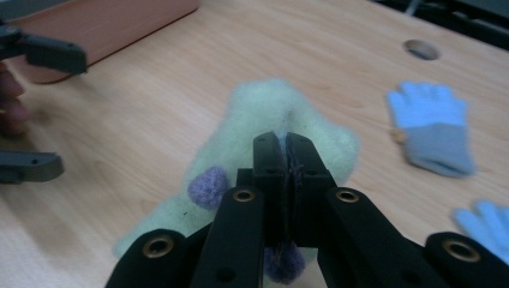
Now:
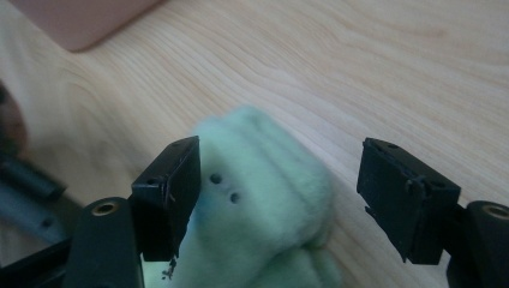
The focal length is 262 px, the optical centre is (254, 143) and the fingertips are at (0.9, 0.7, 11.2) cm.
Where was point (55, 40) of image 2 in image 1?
[25, 73]
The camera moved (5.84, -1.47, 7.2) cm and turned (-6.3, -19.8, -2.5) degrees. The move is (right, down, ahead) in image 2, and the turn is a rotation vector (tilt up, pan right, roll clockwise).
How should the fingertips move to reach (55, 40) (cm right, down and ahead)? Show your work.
In image 1: (25, 73)
Lens distortion: small
Without the rotation = (25, 73) rotated by (6.3, 19.8, 2.5) degrees = (150, 51)
Disparity in x = 150 - 55 = 95 px
Pixels from centre = 150 - 254 = -104 px
Depth = (focal length · move right - pixels from centre · move ahead) / disparity = (262 · 5.84 - (-104) · 7.2) / 95 = (1530.08 - (-748.8)) / 95 = 2278.88 / 95 = 24.0 cm
Right of the camera ≈ -18.4 cm
Down from the camera ≈ -9.6 cm
Offset = (right, down, depth) - fingertips = (-18.4, -9.6, 24.0) - (0.9, 0.7, 11.2) = (-19.3, -10.3, 12.8) cm
Is that point where the fingertips would close? no
